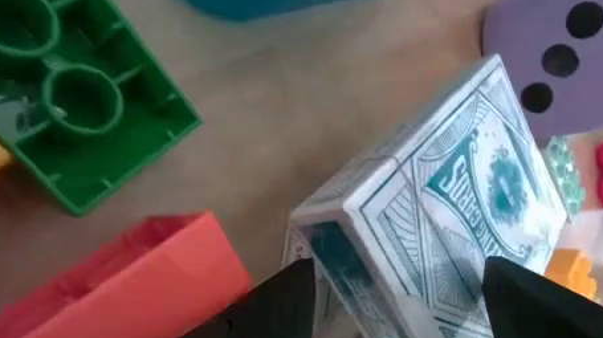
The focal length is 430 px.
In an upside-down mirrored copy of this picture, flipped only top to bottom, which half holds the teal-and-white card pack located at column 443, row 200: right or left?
right
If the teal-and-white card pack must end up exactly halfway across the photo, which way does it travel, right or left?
left
